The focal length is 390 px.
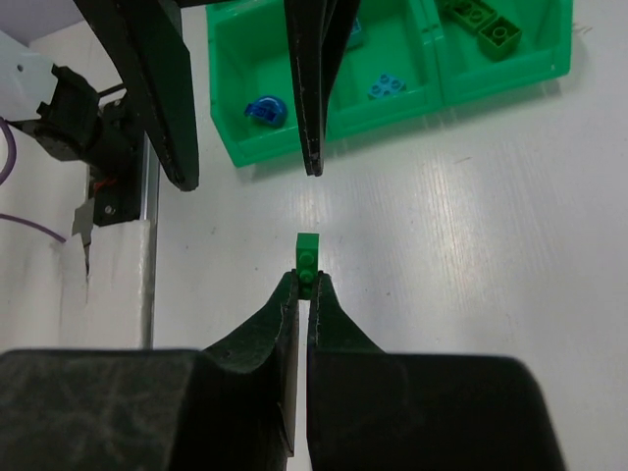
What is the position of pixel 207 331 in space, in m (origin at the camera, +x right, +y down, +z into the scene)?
(-0.129, 0.111, 0.435)

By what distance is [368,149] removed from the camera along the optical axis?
1.447 feet

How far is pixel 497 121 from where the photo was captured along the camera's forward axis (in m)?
0.41

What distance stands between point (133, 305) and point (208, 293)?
101 mm

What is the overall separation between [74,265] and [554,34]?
2.051ft

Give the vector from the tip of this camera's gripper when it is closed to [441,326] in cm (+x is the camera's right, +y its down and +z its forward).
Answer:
(11.8, 7.0, 21.6)

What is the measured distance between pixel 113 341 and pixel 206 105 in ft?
1.08

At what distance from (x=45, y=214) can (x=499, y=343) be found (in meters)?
0.63

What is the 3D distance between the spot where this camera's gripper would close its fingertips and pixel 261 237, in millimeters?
307

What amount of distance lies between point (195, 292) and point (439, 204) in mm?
293

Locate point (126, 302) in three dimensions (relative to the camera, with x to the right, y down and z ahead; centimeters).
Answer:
(-24.1, 8.6, 47.2)

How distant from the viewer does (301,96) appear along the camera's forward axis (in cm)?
11.3

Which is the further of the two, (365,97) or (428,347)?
(365,97)

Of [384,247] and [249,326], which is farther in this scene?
[384,247]

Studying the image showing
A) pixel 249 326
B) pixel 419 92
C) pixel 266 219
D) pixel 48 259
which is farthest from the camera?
pixel 48 259

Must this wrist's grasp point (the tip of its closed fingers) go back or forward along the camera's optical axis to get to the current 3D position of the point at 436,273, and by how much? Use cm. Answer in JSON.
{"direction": "forward", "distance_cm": 23.1}

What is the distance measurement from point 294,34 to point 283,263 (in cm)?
33.9

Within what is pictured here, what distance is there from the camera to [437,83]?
38.4cm

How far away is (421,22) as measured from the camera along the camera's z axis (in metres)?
0.38

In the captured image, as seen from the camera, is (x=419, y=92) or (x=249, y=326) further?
(x=419, y=92)

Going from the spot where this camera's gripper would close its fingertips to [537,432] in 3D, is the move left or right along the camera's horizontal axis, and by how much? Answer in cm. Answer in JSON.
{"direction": "right", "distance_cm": 2.2}

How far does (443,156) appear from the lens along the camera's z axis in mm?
413

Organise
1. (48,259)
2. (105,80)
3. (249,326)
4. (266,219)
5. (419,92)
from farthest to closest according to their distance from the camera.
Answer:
(105,80), (48,259), (266,219), (419,92), (249,326)

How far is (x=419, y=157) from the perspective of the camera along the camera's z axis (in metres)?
0.42

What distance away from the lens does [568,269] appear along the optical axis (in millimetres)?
347

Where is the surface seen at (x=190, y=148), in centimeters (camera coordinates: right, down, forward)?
(-4.6, -3.0, 13.5)

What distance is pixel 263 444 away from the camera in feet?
0.21
